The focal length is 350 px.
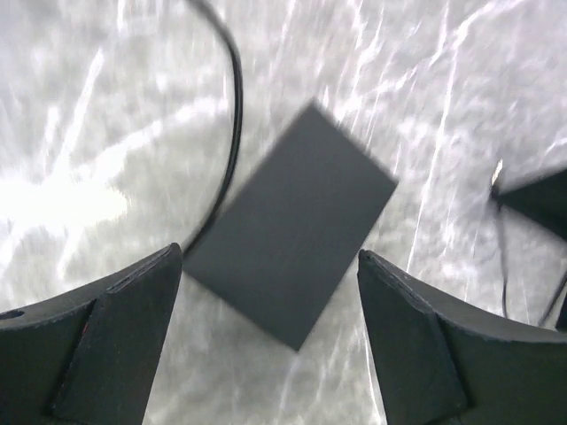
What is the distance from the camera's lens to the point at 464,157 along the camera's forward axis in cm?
35.4

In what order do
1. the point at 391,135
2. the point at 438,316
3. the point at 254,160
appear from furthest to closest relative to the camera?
1. the point at 391,135
2. the point at 254,160
3. the point at 438,316

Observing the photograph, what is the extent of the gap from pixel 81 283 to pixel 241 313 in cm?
10.1

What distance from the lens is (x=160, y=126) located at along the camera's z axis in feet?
0.793

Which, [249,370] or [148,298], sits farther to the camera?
[249,370]

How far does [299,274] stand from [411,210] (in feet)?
0.460

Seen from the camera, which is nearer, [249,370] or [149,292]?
[149,292]

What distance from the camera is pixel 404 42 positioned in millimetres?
339

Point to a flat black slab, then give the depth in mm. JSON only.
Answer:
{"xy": [292, 226], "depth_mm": 244}

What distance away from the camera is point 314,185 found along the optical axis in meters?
0.254

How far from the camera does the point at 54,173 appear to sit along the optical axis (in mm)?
214

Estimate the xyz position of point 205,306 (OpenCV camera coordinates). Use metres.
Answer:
(-0.053, 0.064, 0.240)

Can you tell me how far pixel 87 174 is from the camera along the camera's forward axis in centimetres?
22.1

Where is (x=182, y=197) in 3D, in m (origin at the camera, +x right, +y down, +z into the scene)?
(-0.069, -0.012, 0.242)

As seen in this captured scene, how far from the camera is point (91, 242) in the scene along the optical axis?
0.218 m

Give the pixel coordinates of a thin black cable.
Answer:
(236, 116)

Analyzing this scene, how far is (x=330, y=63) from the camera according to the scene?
0.302 meters

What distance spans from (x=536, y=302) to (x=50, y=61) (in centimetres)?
49.1

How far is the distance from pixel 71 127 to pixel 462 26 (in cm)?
39.7
